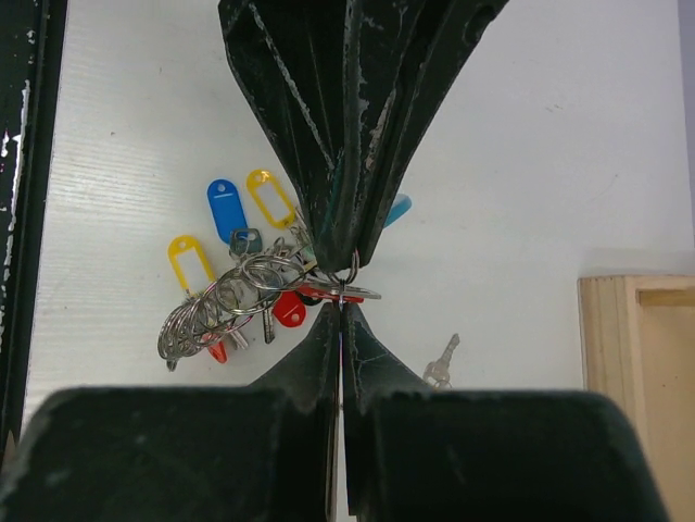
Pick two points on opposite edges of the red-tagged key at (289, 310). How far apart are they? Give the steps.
Physical size ≈ 2.1 cm
Edge pixels: (279, 321), (300, 300)
Size in pixels = √((300 - 279)² + (321 - 300)²) = 30 px
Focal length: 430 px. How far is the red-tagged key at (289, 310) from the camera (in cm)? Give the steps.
Distance from the camera = focal length · physical size / size in pixels = 430 · 2.1 / 30 = 30.1 cm
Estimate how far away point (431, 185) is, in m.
0.38
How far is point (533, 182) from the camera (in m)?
0.43
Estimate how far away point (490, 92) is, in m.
0.42
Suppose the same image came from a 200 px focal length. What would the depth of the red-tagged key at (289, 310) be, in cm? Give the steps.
Distance from the camera = focal length · physical size / size in pixels = 200 · 2.1 / 30 = 14.0 cm
